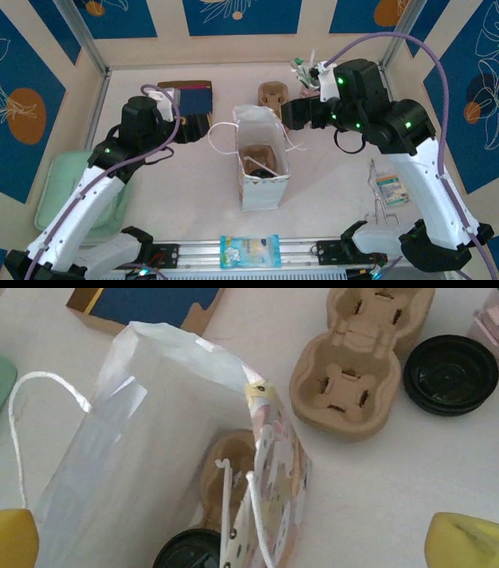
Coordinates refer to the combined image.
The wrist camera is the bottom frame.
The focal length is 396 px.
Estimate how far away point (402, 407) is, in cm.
46.6
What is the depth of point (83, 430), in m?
0.26
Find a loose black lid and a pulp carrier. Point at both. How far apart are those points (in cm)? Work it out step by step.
Loose black lid: at (449, 374), depth ≈ 44.1 cm
Pulp carrier: at (243, 455), depth ≈ 46.5 cm
Gap across the image ≈ 24.9 cm
Depth gap = 46.5 - 44.1 = 2.4 cm
Straight-line distance = √(gap across the image² + depth gap²) = √(24.9² + 2.4²) = 25.0 cm
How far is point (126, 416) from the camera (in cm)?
30.1
